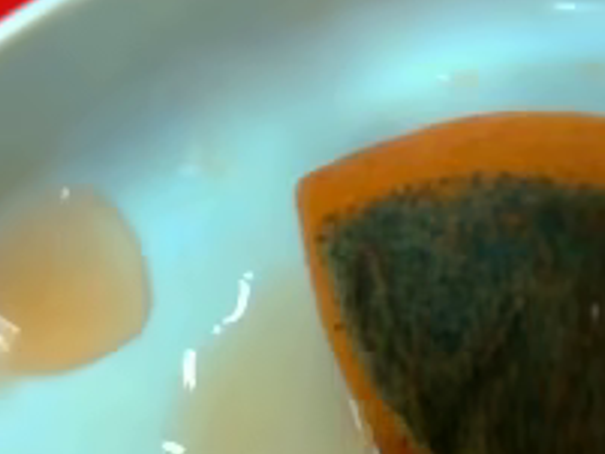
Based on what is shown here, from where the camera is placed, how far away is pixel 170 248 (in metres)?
0.101

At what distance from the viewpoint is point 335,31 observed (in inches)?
3.94

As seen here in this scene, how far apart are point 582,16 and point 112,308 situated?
56 millimetres

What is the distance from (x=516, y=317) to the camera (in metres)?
0.088

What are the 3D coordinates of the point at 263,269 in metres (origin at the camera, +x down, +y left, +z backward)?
(0.004, 0.003, -0.101)

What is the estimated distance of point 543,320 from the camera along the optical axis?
3.41 inches

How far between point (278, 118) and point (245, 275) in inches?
0.63

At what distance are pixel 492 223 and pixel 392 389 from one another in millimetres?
18

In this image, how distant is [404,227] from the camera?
0.314 ft

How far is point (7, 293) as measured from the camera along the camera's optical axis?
0.100m

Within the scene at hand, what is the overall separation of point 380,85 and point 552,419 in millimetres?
39

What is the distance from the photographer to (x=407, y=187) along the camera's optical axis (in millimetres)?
97

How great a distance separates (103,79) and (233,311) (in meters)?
0.025

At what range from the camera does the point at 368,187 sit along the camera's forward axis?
0.325 ft

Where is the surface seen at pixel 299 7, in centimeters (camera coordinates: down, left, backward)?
(-2.2, 0.0, -9.9)

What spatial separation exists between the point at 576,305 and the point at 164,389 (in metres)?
0.042

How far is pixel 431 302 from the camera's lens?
0.092 meters

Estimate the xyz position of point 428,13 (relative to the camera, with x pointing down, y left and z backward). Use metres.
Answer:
(-0.022, -0.013, -0.100)
